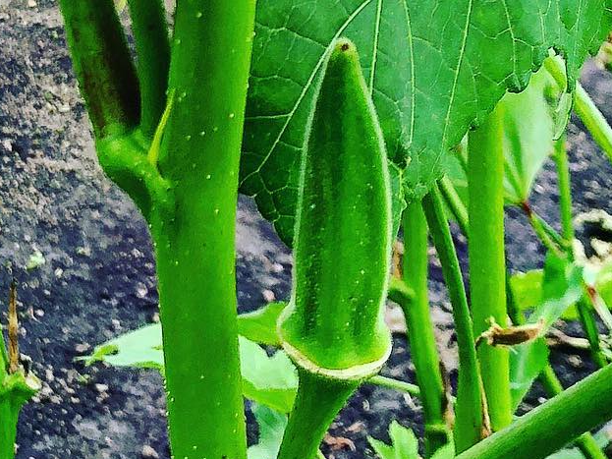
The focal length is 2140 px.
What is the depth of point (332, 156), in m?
0.443
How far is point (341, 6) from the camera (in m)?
0.470
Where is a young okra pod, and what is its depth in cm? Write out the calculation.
Position in the image: (342, 232)
Endpoints: (336, 379), (347, 42)
Apparent span = sqrt((347 - 336)^2 + (379 - 42)^2) = 337 px
True span ≈ 7.1 cm
Distance = focal length * true span / apparent span = 2140 * 7.1 / 337 = 45.1 cm
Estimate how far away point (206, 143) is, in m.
0.439
